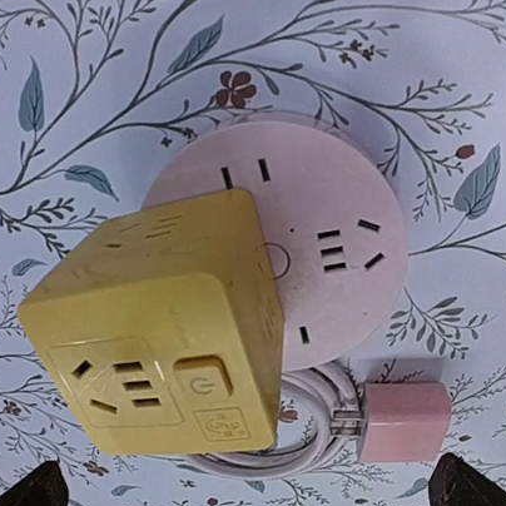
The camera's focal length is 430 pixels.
**Question:** A rangefinder aimed at the round pink socket seen at [330, 211] accidentally measured the yellow cube adapter seen at [154, 326] instead. Is the resulting reading for the round pink socket seen at [330, 211] too low or too high?
**Answer:** too low

**Question:** Starting above the yellow cube adapter seen at [154, 326], does the gripper need to move right in the image to reach the round pink socket seen at [330, 211]?
**Answer:** yes

**Question:** After rotating this photo by 360 degrees, is the yellow cube adapter seen at [154, 326] to the right or left of the round pink socket seen at [330, 211]?
**Answer:** left

